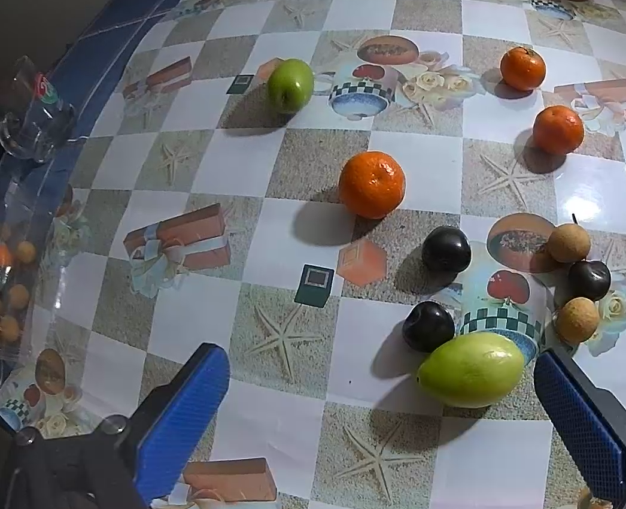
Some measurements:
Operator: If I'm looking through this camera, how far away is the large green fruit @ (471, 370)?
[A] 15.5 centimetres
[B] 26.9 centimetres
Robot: [A]
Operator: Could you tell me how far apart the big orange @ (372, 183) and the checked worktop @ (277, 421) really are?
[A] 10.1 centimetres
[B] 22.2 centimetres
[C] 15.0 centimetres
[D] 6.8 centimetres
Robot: [C]
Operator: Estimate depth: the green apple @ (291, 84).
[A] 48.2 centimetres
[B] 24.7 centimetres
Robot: [B]
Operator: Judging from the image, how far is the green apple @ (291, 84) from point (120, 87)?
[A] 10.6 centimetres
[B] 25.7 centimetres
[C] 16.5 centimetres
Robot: [B]
